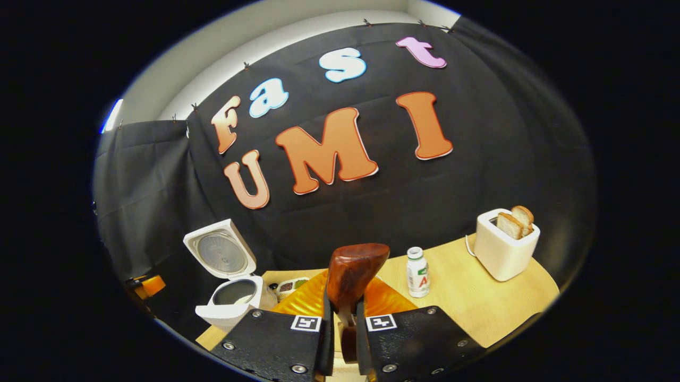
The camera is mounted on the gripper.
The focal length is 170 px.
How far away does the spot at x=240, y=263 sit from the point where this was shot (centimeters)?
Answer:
48.2 cm.
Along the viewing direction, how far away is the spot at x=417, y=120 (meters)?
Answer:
Roughly 0.537 m.
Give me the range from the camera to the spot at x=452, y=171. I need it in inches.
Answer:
Close to 21.9 in.
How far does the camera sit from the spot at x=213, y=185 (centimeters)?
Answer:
Looks like 89.8 cm.
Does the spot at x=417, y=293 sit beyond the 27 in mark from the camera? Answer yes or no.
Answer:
no
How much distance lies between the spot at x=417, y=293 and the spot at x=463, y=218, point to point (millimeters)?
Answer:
Approximately 431 mm.
